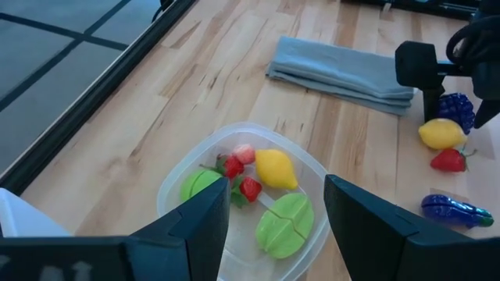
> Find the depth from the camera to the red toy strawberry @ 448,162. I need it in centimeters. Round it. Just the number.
32
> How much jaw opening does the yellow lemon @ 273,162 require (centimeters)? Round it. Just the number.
4
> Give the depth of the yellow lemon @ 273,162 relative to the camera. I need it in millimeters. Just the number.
294
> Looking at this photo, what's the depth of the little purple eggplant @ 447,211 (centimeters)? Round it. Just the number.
28
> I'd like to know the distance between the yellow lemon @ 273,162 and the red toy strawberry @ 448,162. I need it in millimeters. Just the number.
232
